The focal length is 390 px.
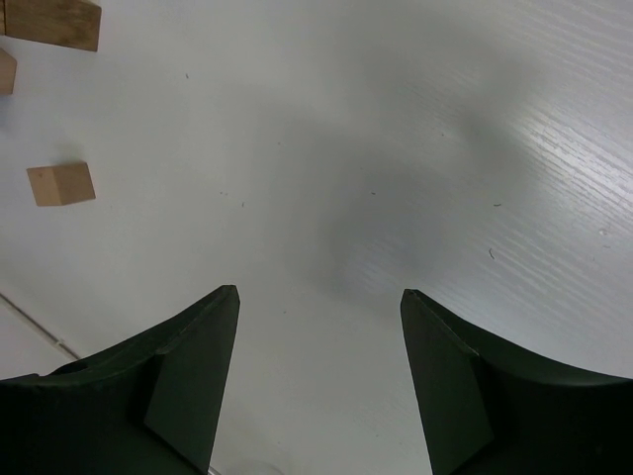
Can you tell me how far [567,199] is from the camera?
19.5 centimetres

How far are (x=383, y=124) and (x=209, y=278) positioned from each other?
6.78 inches

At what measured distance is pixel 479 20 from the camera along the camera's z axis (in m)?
0.187

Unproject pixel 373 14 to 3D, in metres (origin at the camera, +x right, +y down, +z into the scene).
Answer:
(0.026, -0.120, 0.203)

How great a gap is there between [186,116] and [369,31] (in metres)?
0.133

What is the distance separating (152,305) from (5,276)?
0.196m

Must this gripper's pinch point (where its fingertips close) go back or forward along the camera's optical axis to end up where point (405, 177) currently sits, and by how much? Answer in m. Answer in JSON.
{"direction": "forward", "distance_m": 0.073}

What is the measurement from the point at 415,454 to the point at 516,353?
0.231 meters

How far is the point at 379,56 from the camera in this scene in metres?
0.208

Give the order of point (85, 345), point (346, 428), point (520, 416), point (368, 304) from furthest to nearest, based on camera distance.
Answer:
point (85, 345)
point (346, 428)
point (368, 304)
point (520, 416)

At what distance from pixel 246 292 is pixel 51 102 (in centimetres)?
21.7

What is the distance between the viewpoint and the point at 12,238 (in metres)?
0.374

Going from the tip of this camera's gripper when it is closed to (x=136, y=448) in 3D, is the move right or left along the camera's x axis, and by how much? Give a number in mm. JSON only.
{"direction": "left", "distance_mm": 31}

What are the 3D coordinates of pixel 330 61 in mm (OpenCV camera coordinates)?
(4, -102, 218)

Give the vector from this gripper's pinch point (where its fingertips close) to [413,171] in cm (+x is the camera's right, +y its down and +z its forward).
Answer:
(5.4, -6.1, 7.0)

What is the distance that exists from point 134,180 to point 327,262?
16.5 cm

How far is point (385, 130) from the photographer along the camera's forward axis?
0.218m

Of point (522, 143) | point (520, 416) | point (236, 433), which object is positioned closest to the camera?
point (520, 416)

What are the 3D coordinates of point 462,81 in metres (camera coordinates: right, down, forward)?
(0.071, -0.082, 0.197)

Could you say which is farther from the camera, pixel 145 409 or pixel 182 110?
pixel 182 110

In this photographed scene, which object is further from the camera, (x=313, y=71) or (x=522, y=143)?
(x=313, y=71)

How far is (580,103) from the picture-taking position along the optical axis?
18.2 centimetres

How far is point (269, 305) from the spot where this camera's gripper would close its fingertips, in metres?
0.141

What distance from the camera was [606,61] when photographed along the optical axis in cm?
17.4

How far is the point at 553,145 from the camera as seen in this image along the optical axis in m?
0.191

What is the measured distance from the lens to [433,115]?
0.678 ft

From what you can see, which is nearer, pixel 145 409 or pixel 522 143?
pixel 145 409
